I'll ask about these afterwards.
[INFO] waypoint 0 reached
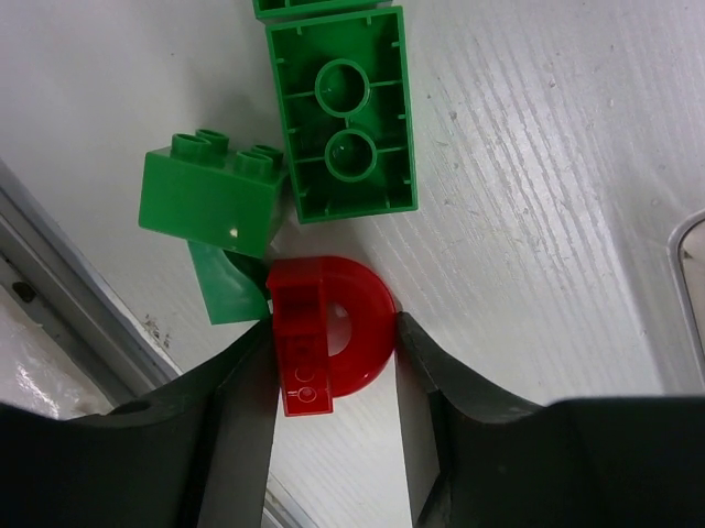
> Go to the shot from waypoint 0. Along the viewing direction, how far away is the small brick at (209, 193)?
0.106 m
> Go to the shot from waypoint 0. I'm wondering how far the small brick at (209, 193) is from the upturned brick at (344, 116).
0.038 m
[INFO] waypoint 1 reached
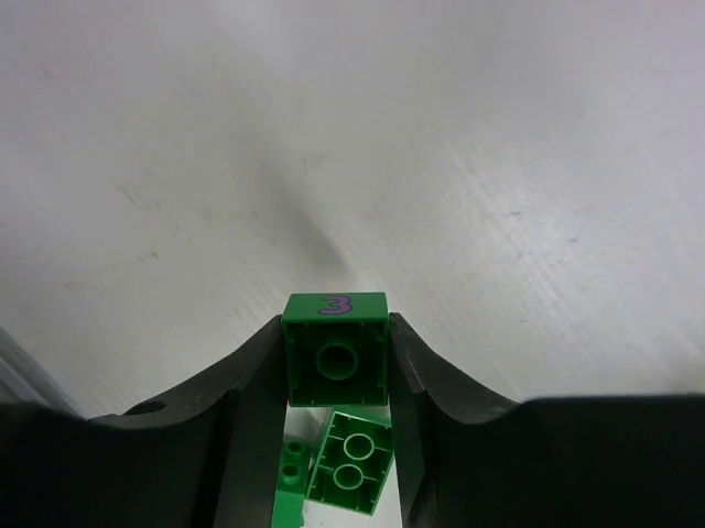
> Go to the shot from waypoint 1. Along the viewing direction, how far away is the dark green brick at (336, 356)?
0.132 m
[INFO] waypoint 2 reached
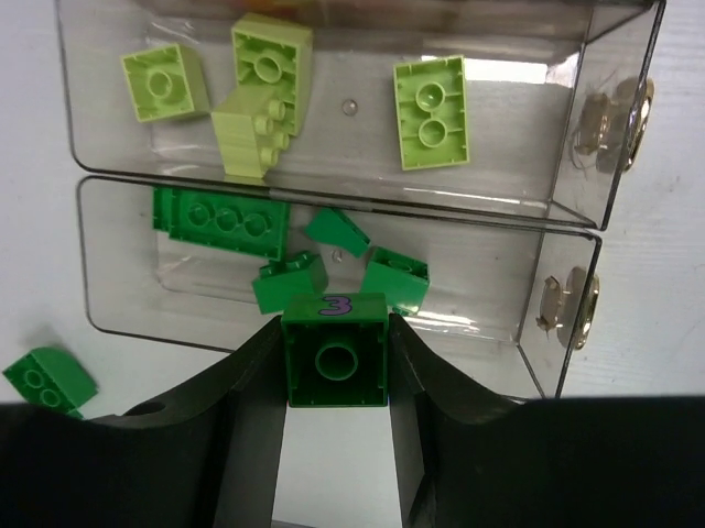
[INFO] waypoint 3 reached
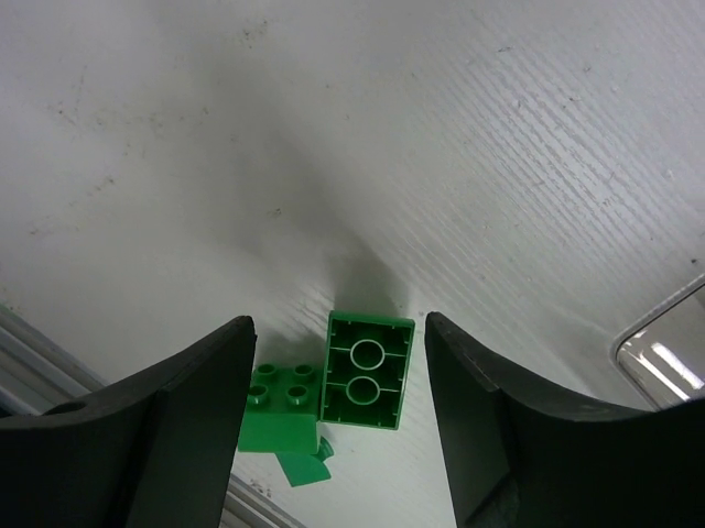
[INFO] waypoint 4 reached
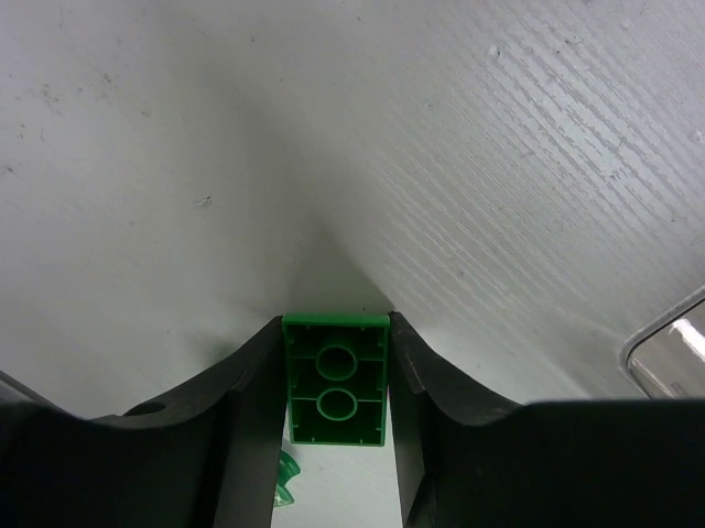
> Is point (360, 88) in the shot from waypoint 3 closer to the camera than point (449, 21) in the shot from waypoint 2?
Yes
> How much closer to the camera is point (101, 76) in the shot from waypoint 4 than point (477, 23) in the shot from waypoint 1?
0.030 m
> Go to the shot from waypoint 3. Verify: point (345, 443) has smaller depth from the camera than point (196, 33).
No
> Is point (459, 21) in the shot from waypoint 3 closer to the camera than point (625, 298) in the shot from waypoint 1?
Yes
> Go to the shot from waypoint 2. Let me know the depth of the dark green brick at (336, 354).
0.135 m
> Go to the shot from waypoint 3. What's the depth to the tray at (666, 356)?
0.183 m
